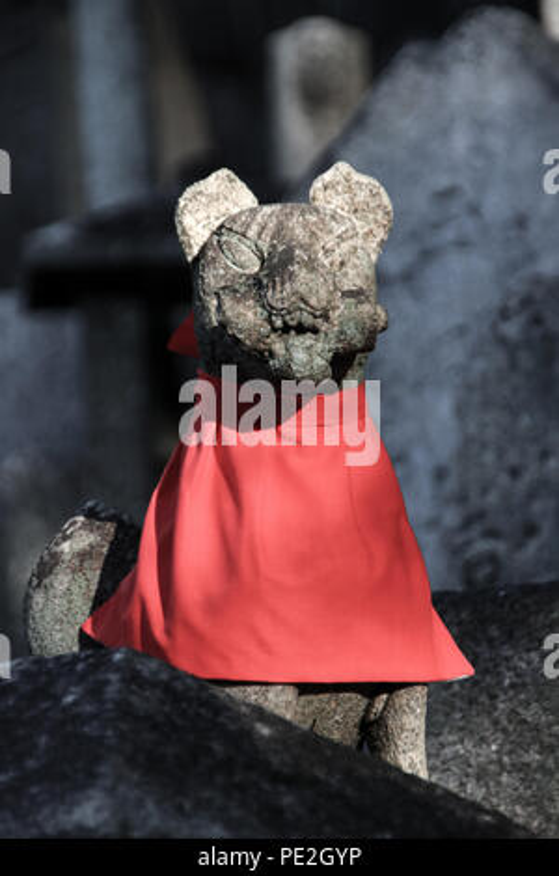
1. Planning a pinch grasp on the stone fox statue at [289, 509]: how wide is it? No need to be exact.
0.2 m
